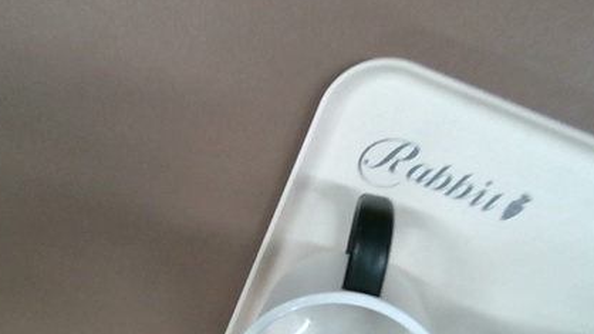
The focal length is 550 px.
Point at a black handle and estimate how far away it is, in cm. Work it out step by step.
Location: (374, 219)
Endpoints: (360, 291), (378, 196)
Span in the image = √((378 − 360)² + (291 − 196)²) = 97 px
True span ≈ 4.1 cm
Distance = focal length × true span / span in the image = 550 × 4.1 / 97 = 23.2 cm
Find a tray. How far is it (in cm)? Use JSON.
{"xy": [566, 257], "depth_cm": 27.7}
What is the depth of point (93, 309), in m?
0.325
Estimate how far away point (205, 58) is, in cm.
29.0
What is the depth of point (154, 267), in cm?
31.4
